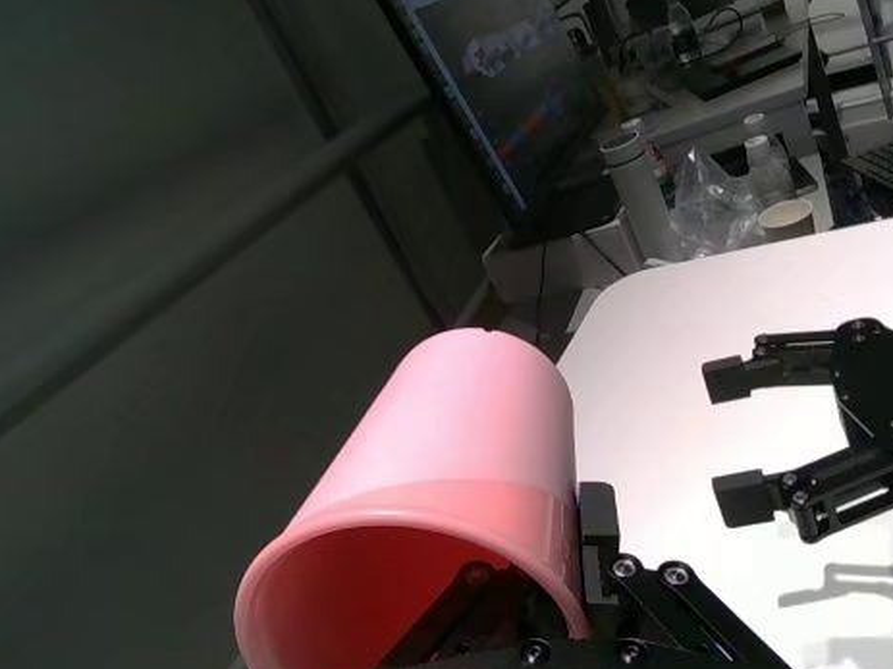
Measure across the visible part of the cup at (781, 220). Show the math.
Actual size: about 6.9 cm
Edges: (760, 226), (812, 214)
Apparent size = sqrt((812 - 760)^2 + (226 - 214)^2) = 53 px
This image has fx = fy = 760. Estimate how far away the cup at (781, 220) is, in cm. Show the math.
Distance from the camera = focal length * actual size / apparent size = 760 * 6.9 / 53 = 98.9 cm
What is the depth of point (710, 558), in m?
0.446
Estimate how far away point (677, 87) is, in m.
1.748
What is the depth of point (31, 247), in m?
0.845
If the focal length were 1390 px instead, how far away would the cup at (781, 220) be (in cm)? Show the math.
Distance from the camera = focal length * actual size / apparent size = 1390 * 6.9 / 53 = 181.0 cm
